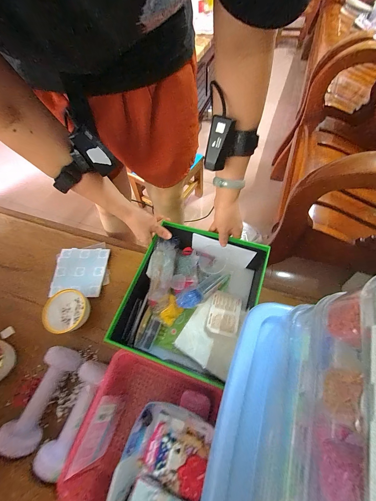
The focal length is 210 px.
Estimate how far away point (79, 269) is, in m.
0.56
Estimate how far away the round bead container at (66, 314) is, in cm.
50.2
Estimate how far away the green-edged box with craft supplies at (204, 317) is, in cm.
45.6
